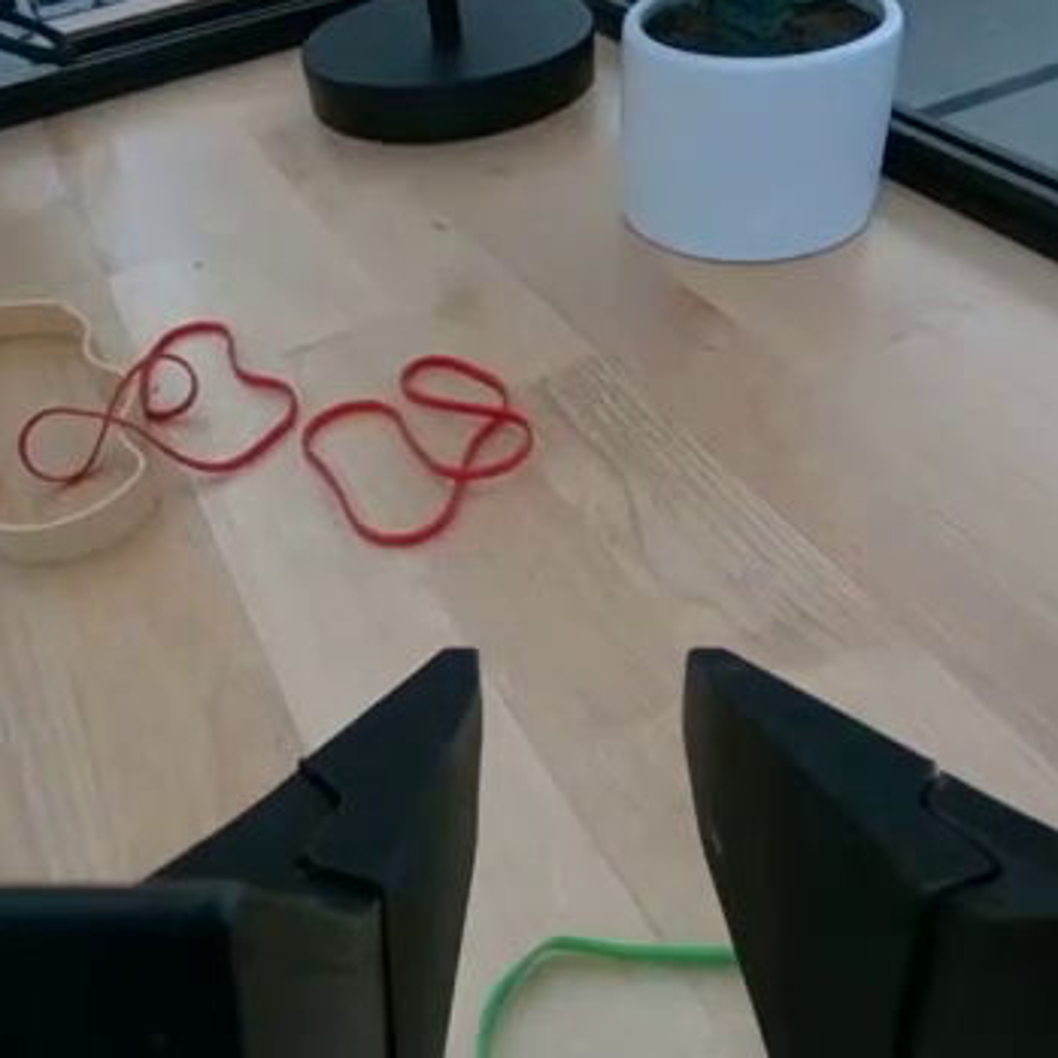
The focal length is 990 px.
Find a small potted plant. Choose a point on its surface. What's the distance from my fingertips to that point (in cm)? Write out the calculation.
Where the fingertips would meet: at (578, 686), depth ≈ 10.9 cm
Small potted plant: at (759, 43), depth ≈ 34.1 cm
Ahead = object depth - fingertip depth = 34.1 - 10.9 = 23.2 cm
Right of the fingertips ≈ 8.6 cm
Down from the fingertips ≈ -18.5 cm
Straight-line distance = sqrt(ahead^2 + right^2 + down^2) = sqrt(23.2^2 + 8.6^2 + (-18.5)^2) = 30.9 cm
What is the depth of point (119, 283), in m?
0.40
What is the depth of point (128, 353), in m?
0.36
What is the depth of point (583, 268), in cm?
37.3
